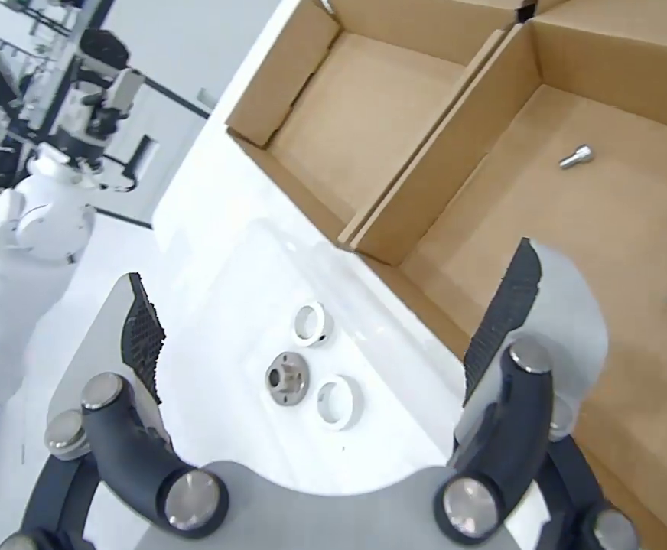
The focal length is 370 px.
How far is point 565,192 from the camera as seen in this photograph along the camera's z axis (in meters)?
0.265

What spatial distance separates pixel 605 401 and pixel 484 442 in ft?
0.698

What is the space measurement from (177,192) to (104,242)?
3070 millimetres

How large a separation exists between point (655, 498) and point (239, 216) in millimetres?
528

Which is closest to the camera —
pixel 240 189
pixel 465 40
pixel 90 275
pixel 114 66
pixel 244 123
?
pixel 465 40

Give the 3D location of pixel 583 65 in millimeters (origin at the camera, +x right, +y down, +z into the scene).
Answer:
(176, -148, 240)

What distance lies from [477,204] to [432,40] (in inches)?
7.48

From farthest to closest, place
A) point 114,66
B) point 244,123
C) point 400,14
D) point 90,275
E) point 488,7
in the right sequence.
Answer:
point 90,275 > point 244,123 > point 114,66 > point 400,14 > point 488,7

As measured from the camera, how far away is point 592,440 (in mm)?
222

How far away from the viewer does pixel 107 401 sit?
75 millimetres

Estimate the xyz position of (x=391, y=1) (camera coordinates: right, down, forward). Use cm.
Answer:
(5.8, -29.1, 36.6)

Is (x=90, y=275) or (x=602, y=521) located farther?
(x=90, y=275)

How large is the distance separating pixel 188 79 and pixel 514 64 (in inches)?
31.51

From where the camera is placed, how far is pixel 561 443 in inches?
3.33

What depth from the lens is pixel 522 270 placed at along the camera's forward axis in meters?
0.096

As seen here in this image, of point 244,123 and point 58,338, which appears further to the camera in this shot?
point 58,338

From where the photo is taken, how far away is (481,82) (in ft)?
0.853

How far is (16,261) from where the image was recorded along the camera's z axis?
446 mm

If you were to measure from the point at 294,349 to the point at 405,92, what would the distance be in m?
0.310

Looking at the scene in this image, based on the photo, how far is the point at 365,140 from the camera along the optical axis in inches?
16.29

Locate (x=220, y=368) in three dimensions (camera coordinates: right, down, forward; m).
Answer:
(-0.136, 0.109, 0.434)

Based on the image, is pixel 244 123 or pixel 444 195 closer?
pixel 444 195

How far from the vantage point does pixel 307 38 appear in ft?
1.567
